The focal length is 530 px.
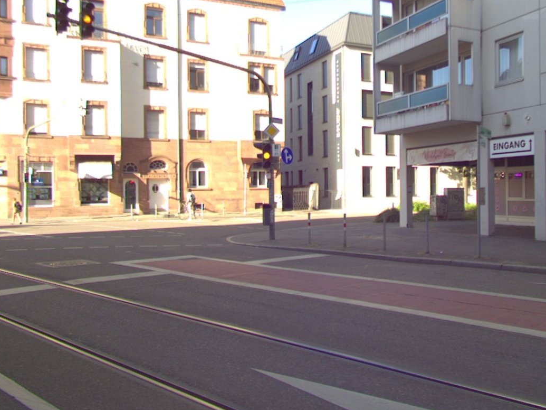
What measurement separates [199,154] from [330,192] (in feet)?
41.7

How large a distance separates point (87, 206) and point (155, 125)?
7059 millimetres

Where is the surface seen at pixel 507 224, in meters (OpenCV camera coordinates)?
(9.94, 0.80, 21.67)

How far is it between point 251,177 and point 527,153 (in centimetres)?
2735

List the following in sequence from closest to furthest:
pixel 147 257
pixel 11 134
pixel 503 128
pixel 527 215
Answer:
pixel 147 257
pixel 503 128
pixel 527 215
pixel 11 134

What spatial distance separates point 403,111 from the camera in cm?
1887

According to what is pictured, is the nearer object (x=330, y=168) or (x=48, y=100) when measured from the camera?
(x=48, y=100)

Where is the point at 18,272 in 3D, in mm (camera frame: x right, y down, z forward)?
(-4933, 1272, 10740)

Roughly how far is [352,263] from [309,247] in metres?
3.30

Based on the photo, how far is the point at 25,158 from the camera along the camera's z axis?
1374 inches

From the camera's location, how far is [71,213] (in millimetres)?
35904

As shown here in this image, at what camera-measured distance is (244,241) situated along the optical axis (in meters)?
18.6

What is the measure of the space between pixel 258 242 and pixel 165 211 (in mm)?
21903

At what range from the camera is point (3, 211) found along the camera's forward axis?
34561 mm

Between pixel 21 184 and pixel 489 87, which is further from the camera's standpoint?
pixel 21 184

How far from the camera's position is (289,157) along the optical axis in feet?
58.2

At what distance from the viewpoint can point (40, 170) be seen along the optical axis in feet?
116

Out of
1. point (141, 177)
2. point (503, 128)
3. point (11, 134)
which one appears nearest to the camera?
point (503, 128)

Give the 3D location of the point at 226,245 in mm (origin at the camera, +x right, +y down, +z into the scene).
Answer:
(-1473, 1265, 17147)

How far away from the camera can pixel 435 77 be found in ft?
71.2

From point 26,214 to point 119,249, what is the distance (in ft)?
63.4

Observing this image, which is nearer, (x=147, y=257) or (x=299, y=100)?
(x=147, y=257)

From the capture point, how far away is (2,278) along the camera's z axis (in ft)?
33.0
